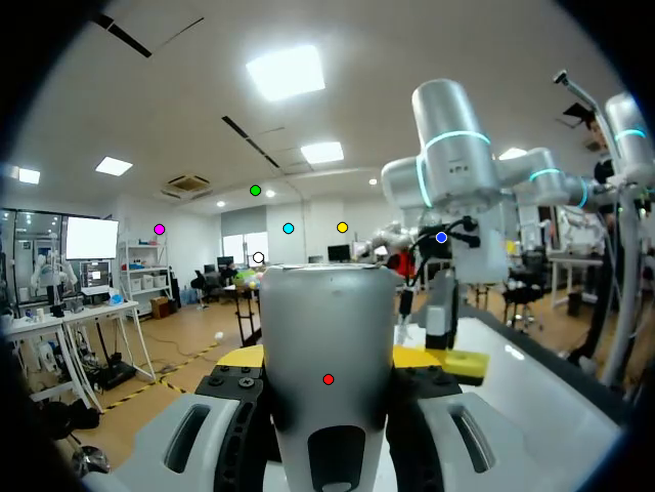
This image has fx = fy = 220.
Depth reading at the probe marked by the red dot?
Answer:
The distance from the camera to the probe marked by the red dot is 0.06 m.
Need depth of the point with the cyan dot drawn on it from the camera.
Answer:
From the viewpoint of this photo, the point with the cyan dot drawn on it is 5.21 m away.
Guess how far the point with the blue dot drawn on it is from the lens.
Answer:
Seen from the camera, the point with the blue dot drawn on it lies at a depth of 0.21 m.
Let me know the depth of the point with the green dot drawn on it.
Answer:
From the look of it, the point with the green dot drawn on it is 4.30 m from the camera.
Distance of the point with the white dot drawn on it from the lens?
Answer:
The distance from the camera to the point with the white dot drawn on it comes out to 5.27 m.
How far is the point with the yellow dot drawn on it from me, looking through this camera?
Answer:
Measured from the camera, the point with the yellow dot drawn on it is 5.05 m away.
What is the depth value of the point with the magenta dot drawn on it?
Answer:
From where the picture was taken, the point with the magenta dot drawn on it is about 3.71 m away.
